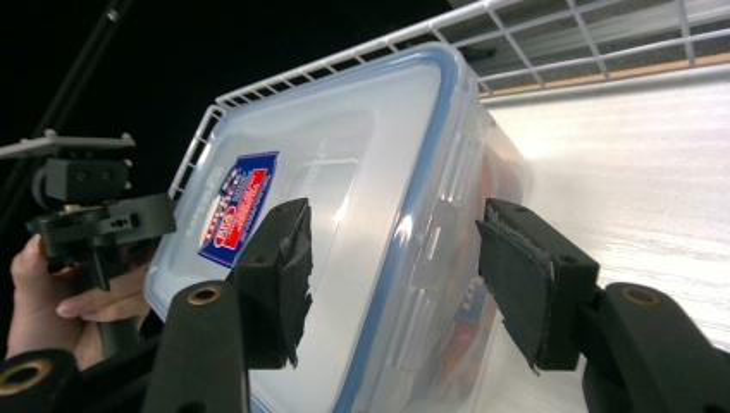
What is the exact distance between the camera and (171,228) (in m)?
0.212

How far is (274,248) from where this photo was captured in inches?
2.75

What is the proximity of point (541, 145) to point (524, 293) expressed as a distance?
104 mm

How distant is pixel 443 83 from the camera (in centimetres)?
8.9

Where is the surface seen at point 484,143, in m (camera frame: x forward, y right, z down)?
(0.100, 0.032, -0.017)

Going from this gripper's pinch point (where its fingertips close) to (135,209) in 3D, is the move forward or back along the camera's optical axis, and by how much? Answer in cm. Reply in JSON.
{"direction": "forward", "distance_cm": 9.7}

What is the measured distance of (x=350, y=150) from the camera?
10.5 centimetres

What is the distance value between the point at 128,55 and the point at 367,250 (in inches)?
45.16

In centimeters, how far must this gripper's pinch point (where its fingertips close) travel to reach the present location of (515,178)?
5.6

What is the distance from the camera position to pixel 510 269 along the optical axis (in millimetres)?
79

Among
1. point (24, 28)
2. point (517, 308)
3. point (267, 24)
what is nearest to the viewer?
point (517, 308)

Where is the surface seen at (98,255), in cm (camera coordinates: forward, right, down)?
(24.1, -17.2, 3.2)

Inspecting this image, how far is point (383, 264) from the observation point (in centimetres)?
8.0

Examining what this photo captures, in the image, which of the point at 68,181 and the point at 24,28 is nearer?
the point at 68,181

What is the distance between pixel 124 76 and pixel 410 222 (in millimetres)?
1145

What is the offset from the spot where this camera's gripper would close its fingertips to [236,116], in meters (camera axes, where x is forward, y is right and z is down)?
(0.104, -0.083, -0.059)

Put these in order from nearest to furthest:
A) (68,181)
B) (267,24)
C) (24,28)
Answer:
(68,181) → (24,28) → (267,24)

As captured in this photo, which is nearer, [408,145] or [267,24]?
[408,145]

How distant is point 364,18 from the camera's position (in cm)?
135.5

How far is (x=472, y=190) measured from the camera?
95 millimetres

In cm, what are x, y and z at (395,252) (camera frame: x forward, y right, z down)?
(8.0, 0.7, 1.0)

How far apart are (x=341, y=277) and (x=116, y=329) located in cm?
25.8

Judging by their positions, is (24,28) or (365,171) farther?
(24,28)

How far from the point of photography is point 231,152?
7.93 inches

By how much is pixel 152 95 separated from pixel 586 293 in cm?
118.0

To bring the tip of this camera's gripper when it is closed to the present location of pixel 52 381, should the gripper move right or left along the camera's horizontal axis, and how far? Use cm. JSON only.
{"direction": "left", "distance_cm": 4.9}

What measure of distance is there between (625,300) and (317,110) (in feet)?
0.365
